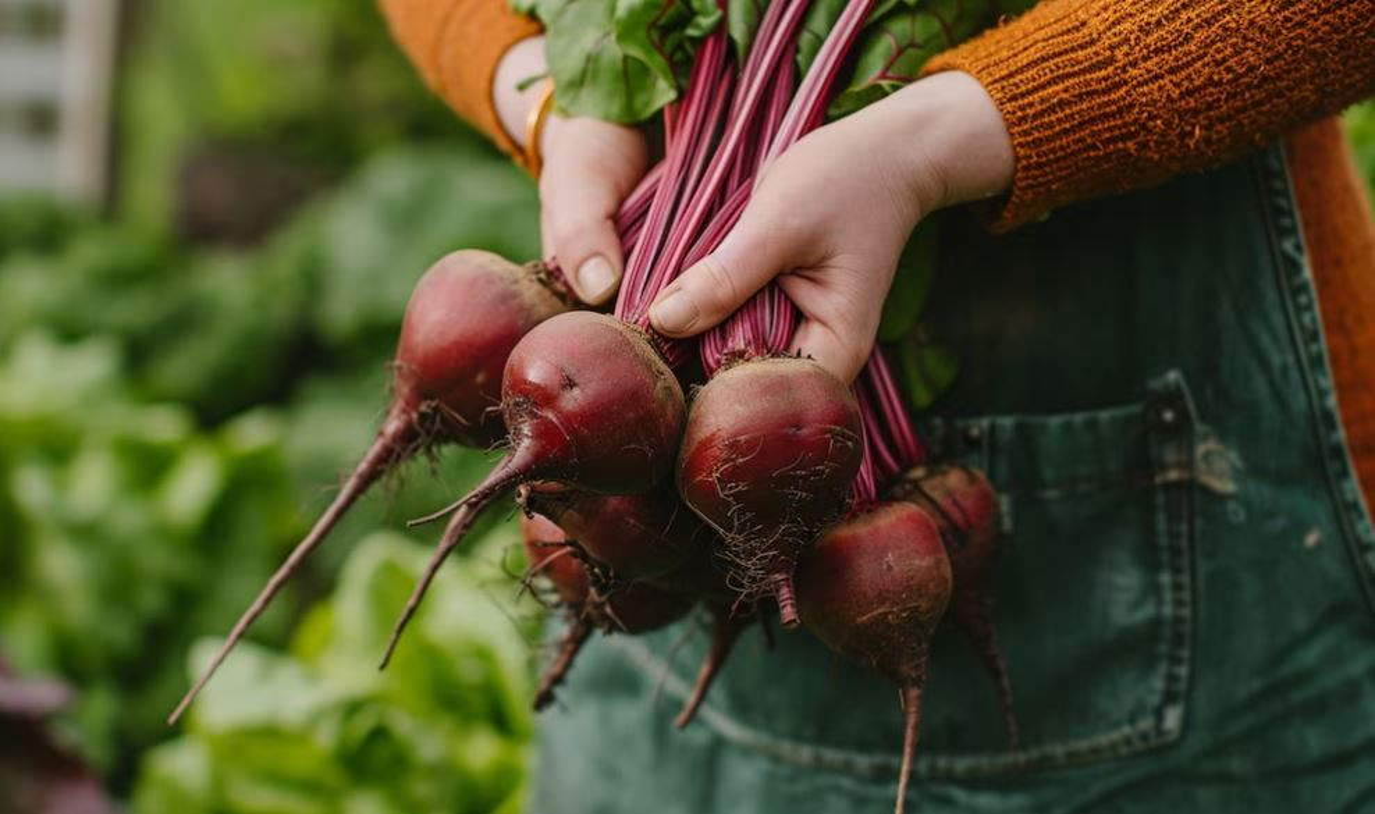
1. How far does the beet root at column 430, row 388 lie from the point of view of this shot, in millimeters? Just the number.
876
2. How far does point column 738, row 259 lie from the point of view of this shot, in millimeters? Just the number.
802
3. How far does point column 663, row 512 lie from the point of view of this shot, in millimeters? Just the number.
828
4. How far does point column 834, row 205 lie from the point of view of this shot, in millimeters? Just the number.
806
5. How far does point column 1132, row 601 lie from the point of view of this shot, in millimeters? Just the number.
917
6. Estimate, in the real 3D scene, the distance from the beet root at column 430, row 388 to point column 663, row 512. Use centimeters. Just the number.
12.0
